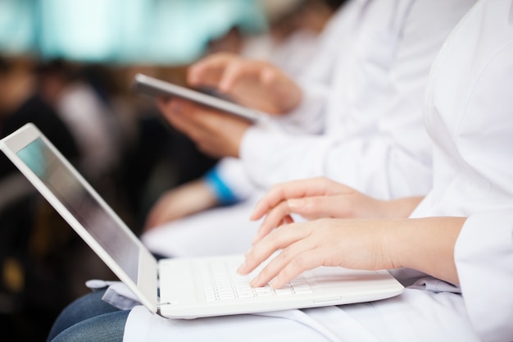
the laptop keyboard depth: 99 cm
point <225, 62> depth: 145 cm
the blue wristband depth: 174 cm
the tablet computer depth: 131 cm
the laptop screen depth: 103 cm
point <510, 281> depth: 92 cm
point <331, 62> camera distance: 175 cm
